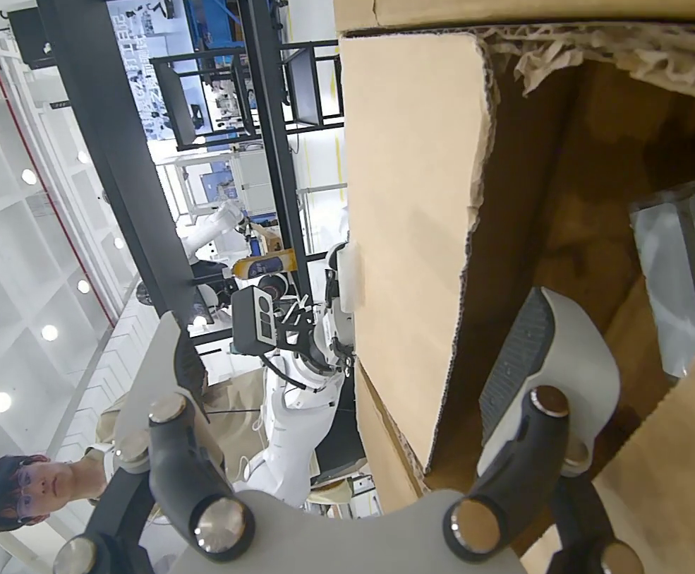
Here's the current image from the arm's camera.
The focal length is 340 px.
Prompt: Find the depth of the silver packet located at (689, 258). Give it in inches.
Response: 5.4 in.

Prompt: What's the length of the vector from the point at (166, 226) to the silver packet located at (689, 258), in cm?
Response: 94.6 cm.

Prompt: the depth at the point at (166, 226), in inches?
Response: 33.6 in.

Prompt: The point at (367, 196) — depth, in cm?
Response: 18.4 cm.

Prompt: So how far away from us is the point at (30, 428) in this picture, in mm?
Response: 3722 mm.

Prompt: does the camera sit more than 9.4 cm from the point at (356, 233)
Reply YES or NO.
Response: YES.

